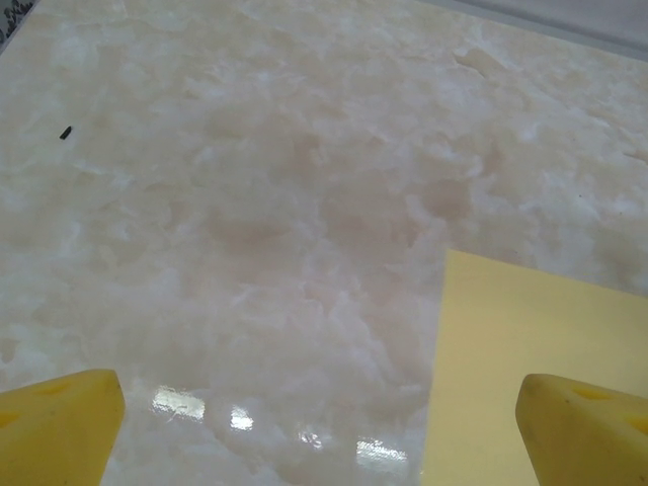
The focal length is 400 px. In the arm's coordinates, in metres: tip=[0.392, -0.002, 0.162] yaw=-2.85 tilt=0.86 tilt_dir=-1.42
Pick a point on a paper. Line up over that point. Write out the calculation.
Paper: at (513, 321)
Spot straight below the gripper: (276, 402)
Gap right in the image ≈ 0.154 m
Gap up in the image ≈ 0.052 m
Image right, in the arm's axes = (cos(yaw), sin(yaw)) = (cos(-2.85), sin(-2.85)) = (-0.958, -0.287)
Image up, in the arm's axes = (-sin(yaw), cos(yaw)) = (0.287, -0.958)
Move = gap right * image right + gap up * image up = 0.154 * (-0.958, -0.287) + 0.052 * (0.287, -0.958) = (-0.133, -0.094) m
Target = tip + move = (0.392, -0.002) + (-0.133, -0.094) = (0.259, -0.096) m
Distance to move = sqrt((-0.133)^2 + (-0.094)^2) = 0.163 m
Lined up already (within 0.02 m)? 0.163 >= 0.02, so no
